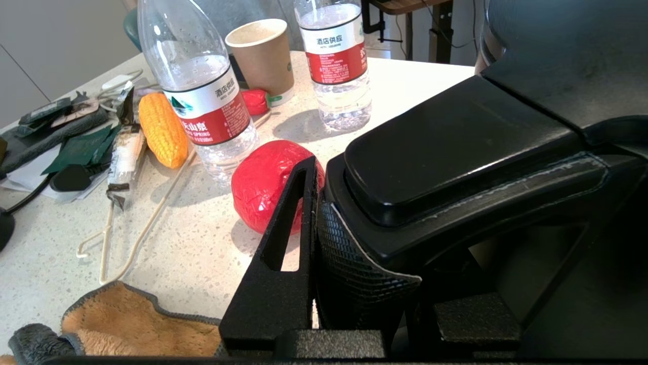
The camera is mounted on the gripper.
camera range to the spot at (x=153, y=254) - 30.7 centimeters.
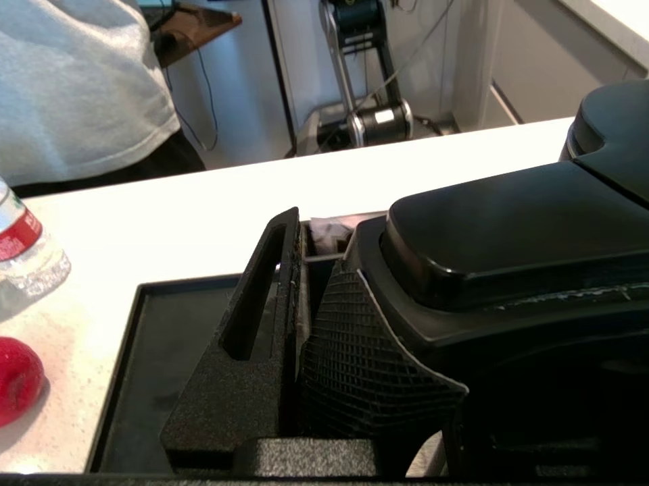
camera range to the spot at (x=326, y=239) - 40.1 centimeters.
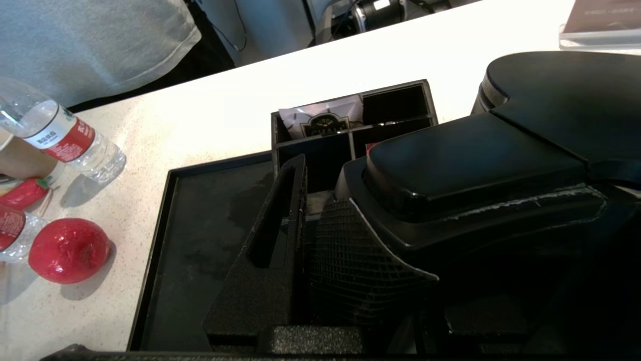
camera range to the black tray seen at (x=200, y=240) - 41.1 centimeters.
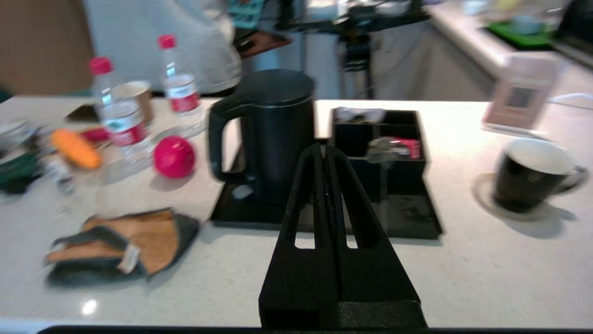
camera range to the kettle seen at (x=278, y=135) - 43.6 centimeters.
